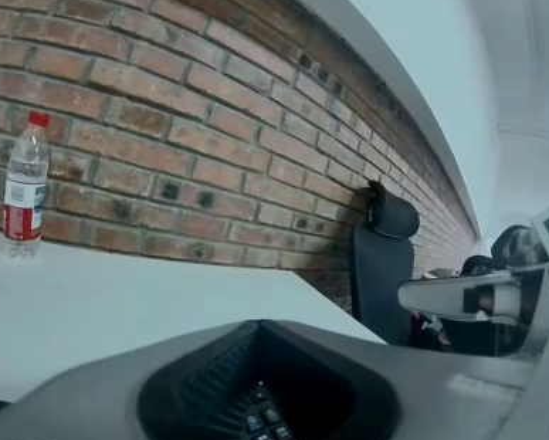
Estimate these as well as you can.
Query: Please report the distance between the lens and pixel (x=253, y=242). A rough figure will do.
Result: 53 cm
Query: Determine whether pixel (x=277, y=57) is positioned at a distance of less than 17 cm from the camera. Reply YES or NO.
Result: NO
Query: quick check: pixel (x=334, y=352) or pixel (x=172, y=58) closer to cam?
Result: pixel (x=334, y=352)
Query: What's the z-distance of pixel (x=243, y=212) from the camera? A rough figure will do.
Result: 49 cm
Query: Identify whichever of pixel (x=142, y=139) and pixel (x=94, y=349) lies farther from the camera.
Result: pixel (x=142, y=139)
